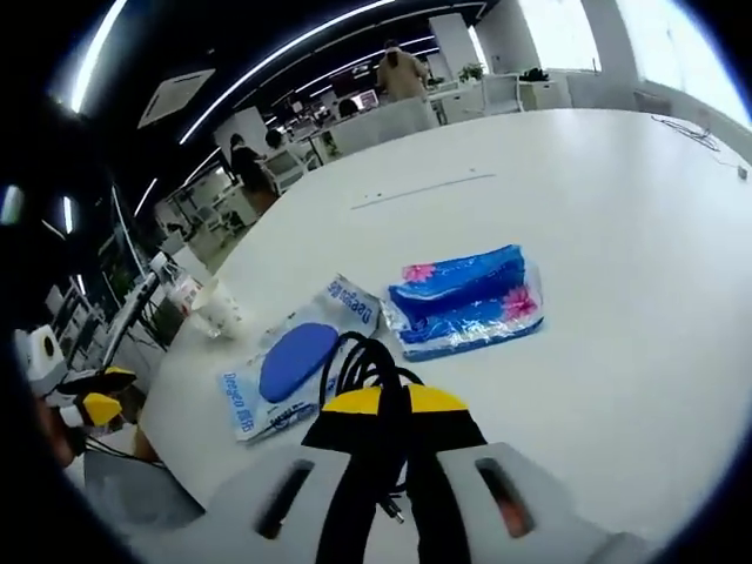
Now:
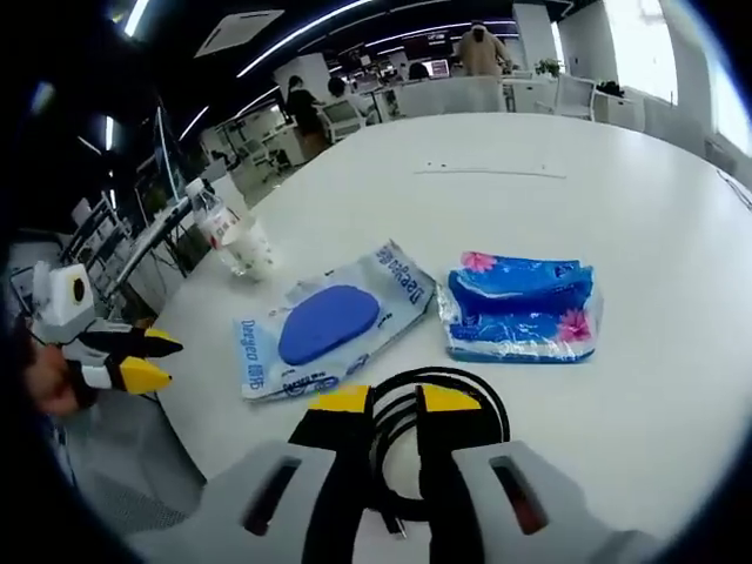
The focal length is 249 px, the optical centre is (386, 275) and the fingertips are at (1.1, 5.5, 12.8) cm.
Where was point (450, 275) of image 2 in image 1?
[390, 289]
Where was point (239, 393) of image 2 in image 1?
[233, 438]
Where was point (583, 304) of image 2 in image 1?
[522, 281]
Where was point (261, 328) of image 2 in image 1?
[242, 378]
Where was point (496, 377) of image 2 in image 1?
[450, 369]
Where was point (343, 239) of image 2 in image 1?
[299, 283]
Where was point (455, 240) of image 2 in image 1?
[396, 259]
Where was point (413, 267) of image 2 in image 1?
[359, 292]
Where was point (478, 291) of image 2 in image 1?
[417, 297]
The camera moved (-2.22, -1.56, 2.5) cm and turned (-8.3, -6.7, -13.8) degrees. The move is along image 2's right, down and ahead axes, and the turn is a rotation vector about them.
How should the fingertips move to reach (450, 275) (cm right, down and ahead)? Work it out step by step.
Same point in image 1: (390, 289)
Lens distortion: too large to triangulate
Estimated depth ≈ 19.7 cm
Right of the camera = (x − centre x) × depth ÷ focal length = (450 − 386) × 19.7 ÷ 249 = 5.1 cm
Down from the camera = (y − centre y) × depth ÷ focal length = (275 − 275) × 19.7 ÷ 249 = 0.0 cm
Offset = (right, down, depth) − fingertips = (5.1, 0.0, 19.7) − (1.1, 5.5, 12.8) = (4.0, -5.5, 6.9) cm
Between the fingers? no
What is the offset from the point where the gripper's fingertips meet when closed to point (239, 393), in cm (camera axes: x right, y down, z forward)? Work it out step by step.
Same point in image 1: (233, 438)
Lens distortion: too large to triangulate
Estimated depth ≈ 20.7 cm
Right of the camera ≈ -15.6 cm
Down from the camera ≈ 12.4 cm
Offset = (right, down, depth) − fingertips = (-15.6, 12.4, 20.7) − (1.1, 5.5, 12.8) = (-16.7, 6.9, 7.9) cm
Between the fingers? no
